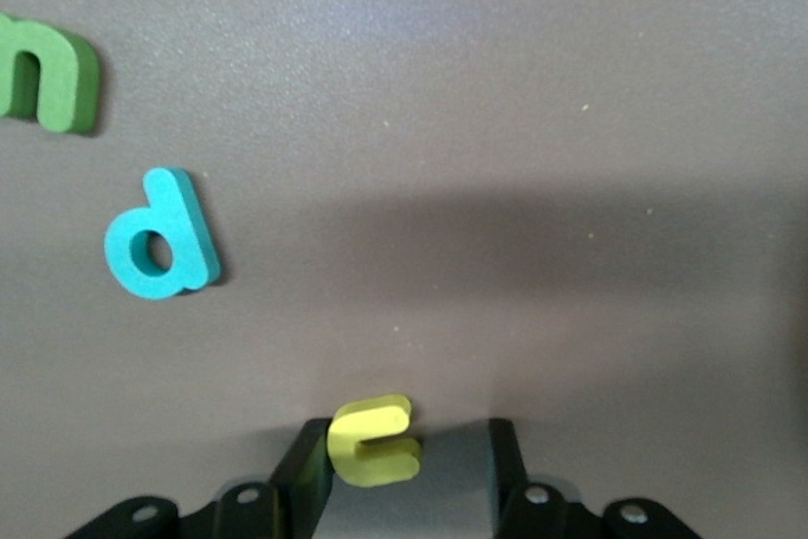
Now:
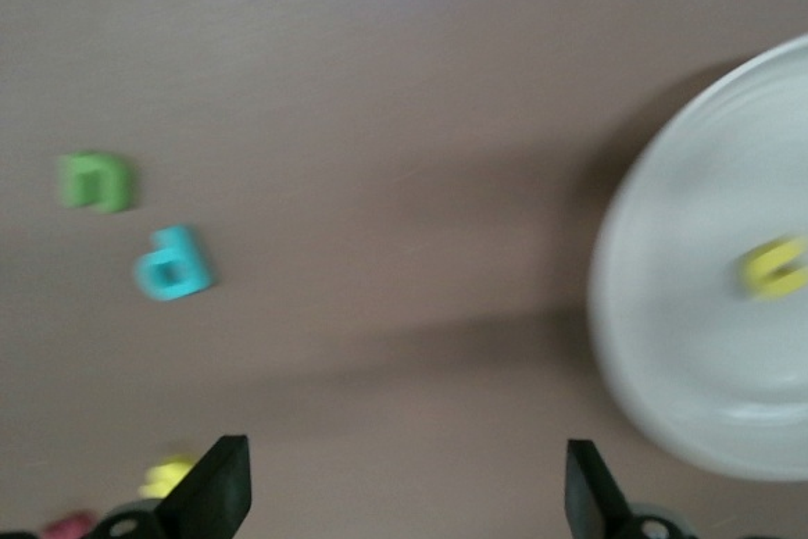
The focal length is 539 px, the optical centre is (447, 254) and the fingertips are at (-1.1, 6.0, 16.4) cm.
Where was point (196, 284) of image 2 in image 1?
[193, 276]
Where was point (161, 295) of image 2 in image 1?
[144, 289]
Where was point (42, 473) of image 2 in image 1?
out of view
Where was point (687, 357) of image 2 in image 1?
out of view
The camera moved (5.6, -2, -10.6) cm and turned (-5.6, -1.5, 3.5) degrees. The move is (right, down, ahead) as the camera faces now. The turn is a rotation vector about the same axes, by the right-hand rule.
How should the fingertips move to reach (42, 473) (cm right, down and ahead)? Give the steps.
Match in image 1: out of view, so can't triangulate
Depth ~ 28.4 cm
Right of the camera ~ -21.6 cm
Down from the camera ~ 11.6 cm
Offset = (right, down, depth) - fingertips = (-21.6, 11.6, 28.4) - (-1.1, 6.0, 16.4) = (-20.5, 5.6, 12.0) cm
Would closing now pinch that exact spot? no
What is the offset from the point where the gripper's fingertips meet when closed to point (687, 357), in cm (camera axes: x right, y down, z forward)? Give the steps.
Match in image 1: out of view, so can't triangulate
Depth ~ 25.4 cm
Right of the camera = (x - centre x) * depth / focal length = (687 - 447) * 25.4 / 539 = 11.3 cm
Down from the camera = (y - centre y) * depth / focal length = (357 - 254) * 25.4 / 539 = 4.9 cm
Offset = (right, down, depth) - fingertips = (11.3, 4.9, 25.4) - (-1.1, 6.0, 16.4) = (12.4, -1.1, 9.0) cm
Would closing now pinch that exact spot? no
